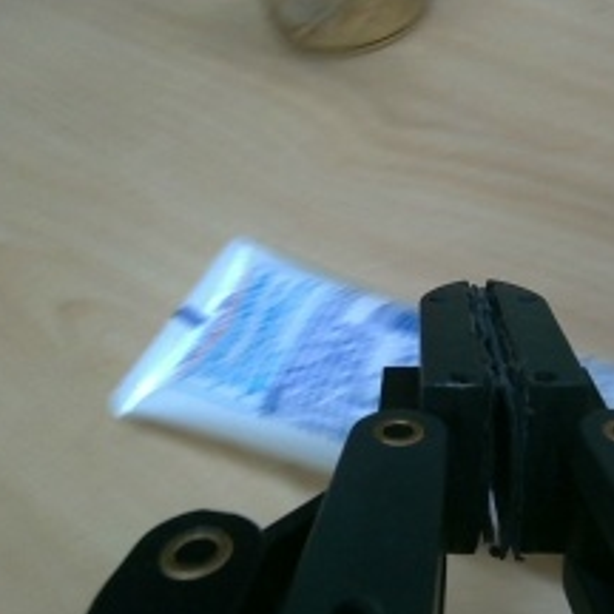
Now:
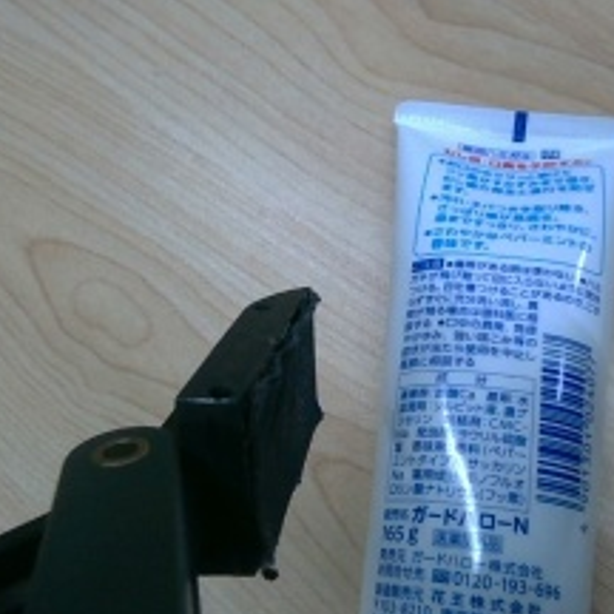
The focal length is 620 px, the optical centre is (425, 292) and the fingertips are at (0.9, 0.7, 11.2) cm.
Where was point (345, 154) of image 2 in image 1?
[324, 223]
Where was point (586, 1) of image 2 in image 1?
[514, 105]
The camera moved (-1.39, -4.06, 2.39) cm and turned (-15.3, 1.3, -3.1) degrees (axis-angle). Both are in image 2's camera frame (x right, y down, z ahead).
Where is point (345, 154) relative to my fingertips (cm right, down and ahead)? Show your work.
Match in image 1: (324, 223)
Lens distortion: small
Without the rotation = (324, 223) rotated by (15.3, -1.3, 3.1) degrees = (311, 39)
Parallax in y = 39 - 154 = -115 px
Pixels from centre = 39 - 292 = -253 px
Depth = (focal length × move down - pixels from centre × move ahead) / parallax = (620 × (-4.06) - (-253) × 2.39) / (-115) = (-2517.2 - (-604.67)) / (-115) = -1912.53 / (-115) = 16.6 cm
Right of the camera = (x - centre x) × depth / focal length = (345 - 425) × 16.6 / 620 = -2.1 cm
Down from the camera = (y - centre y) × depth / focal length = (154 - 292) × 16.6 / 620 = -3.7 cm
Offset = (right, down, depth) - fingertips = (-2.1, -3.7, 16.6) - (0.9, 0.7, 11.2) = (-3.0, -4.4, 5.4) cm
If I closed now, would that point be between the fingertips? no
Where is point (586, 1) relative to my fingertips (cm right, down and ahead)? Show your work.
Match in image 1: (514, 105)
Lens distortion: small
Without the rotation = (514, 105) rotated by (15.3, -1.3, 3.1) degrees = (526, -90)
Parallax in y = -90 - 1 = -91 px
Pixels from centre = -90 - 292 = -382 px
Depth = (focal length × move down - pixels from centre × move ahead) / parallax = (620 × (-4.06) - (-382) × 2.39) / (-91) = (-2517.2 - (-912.98)) / (-91) = -1604.22 / (-91) = 17.6 cm
Right of the camera = (x - centre x) × depth / focal length = (586 - 425) × 17.6 / 620 = 4.6 cm
Down from the camera = (y - centre y) × depth / focal length = (1 - 292) × 17.6 / 620 = -8.3 cm
Offset = (right, down, depth) - fingertips = (4.6, -8.3, 17.6) - (0.9, 0.7, 11.2) = (3.7, -9.0, 6.4) cm
If I closed now, would that point be between the fingertips? no
